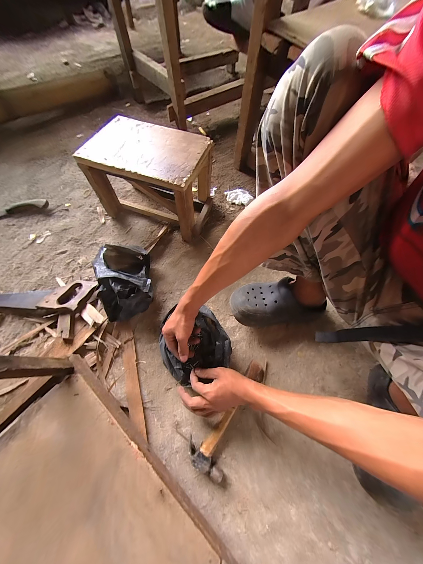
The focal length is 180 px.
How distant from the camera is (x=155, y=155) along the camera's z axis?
49.5cm

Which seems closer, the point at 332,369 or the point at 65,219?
the point at 332,369

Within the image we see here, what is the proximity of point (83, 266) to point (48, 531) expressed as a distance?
570mm

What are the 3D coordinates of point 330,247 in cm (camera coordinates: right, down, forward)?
(20.2, -5.8, 31.2)

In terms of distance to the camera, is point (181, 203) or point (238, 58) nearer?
point (181, 203)

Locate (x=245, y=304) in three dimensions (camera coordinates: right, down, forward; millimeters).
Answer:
(85, 55, 456)

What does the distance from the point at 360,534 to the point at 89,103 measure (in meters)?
1.752

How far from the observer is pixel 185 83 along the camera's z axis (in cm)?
98.3

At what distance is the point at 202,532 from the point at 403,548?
0.399m

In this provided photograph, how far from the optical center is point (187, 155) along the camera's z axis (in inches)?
19.67

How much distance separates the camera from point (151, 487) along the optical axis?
12.80 inches

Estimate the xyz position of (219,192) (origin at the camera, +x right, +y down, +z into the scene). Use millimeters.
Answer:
(33, -363, 748)

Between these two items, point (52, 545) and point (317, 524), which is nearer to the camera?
point (52, 545)

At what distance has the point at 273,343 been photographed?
1.664 ft

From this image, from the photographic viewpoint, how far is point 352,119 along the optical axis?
184mm

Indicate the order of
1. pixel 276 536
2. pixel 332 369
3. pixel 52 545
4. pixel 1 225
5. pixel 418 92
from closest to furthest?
pixel 418 92 < pixel 52 545 < pixel 276 536 < pixel 332 369 < pixel 1 225

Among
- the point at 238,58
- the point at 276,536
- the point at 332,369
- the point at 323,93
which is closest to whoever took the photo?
the point at 323,93

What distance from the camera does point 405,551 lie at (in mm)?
355

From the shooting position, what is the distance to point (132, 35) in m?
1.325

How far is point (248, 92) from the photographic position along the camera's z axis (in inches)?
22.37

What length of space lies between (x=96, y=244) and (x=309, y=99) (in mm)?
678

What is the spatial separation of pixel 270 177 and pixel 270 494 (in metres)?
0.608

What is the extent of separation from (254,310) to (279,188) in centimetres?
28.9
